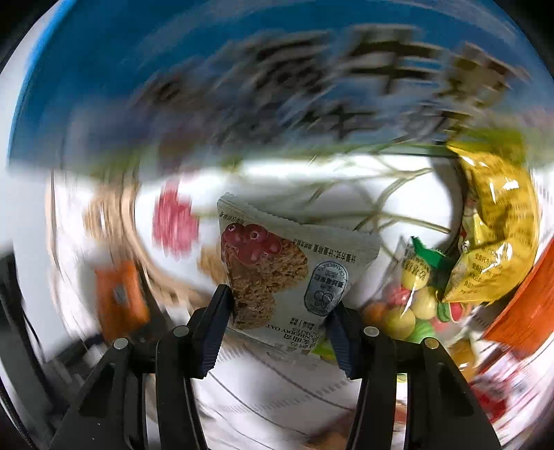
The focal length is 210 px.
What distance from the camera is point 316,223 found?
0.120 metres

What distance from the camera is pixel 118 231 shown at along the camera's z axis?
0.525 feet

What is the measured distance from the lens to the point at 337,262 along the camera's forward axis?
0.095 metres

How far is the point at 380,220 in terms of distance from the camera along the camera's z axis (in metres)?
0.111

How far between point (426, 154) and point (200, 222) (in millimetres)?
153

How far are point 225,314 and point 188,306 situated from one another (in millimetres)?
59

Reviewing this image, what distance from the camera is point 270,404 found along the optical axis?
0.452 ft

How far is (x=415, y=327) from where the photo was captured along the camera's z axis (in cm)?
9.5

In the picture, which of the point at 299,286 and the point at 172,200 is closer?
the point at 299,286

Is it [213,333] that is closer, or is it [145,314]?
[213,333]

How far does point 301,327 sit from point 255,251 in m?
0.048

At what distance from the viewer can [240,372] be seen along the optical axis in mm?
143

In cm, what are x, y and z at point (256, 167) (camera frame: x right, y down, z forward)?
(-1.2, -4.1, 12.8)

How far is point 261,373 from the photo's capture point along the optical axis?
139 mm

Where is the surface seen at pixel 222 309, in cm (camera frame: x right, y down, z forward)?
(-2.7, 3.8, 10.1)

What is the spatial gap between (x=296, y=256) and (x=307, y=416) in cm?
14.9
